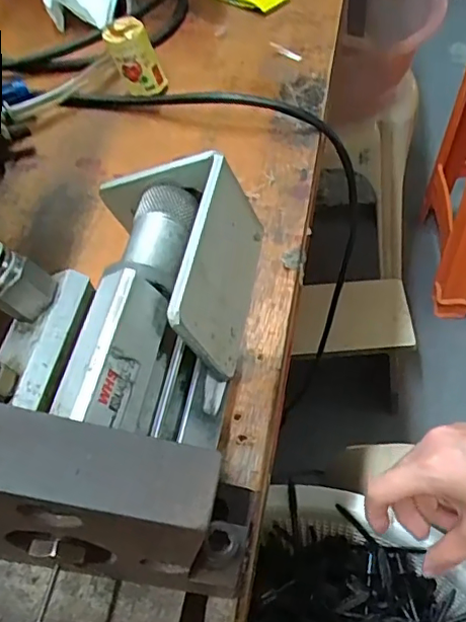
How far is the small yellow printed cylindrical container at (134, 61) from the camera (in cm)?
35.7
